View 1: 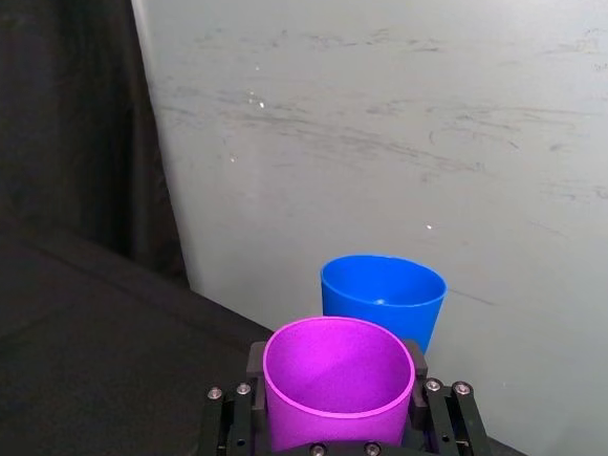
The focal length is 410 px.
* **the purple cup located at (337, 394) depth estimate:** 0.170 m
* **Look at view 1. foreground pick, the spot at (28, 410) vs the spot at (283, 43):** the spot at (28, 410)
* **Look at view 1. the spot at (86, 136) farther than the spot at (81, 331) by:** 0.323 m
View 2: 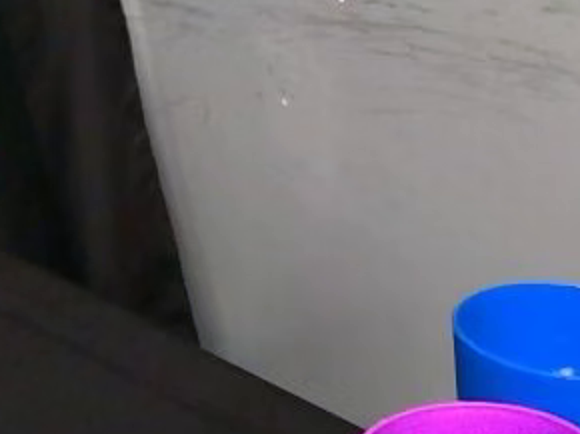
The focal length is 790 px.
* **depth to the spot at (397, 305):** 0.794 m
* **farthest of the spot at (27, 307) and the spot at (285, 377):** the spot at (285, 377)
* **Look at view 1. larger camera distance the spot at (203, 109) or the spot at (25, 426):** the spot at (203, 109)
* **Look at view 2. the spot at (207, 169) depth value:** 0.957 m
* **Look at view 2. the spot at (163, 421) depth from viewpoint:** 0.467 m
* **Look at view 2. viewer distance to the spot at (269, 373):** 1.014 m
